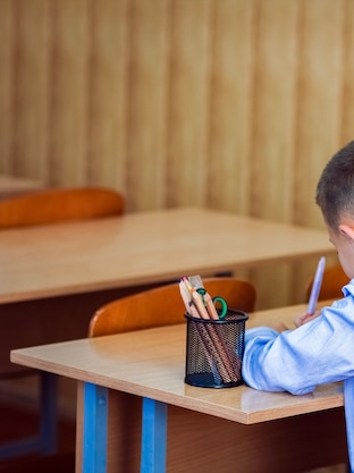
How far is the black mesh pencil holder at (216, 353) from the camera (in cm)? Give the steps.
Opposite edges: (229, 309), (229, 387)
True span ≈ 14.0 cm
Apparent span = 387 − 309 = 78 px
Focal length ≈ 1800 px
Depth = focal length × true span ÷ apparent span = 1800 × 14.0 ÷ 78 = 323.1 cm
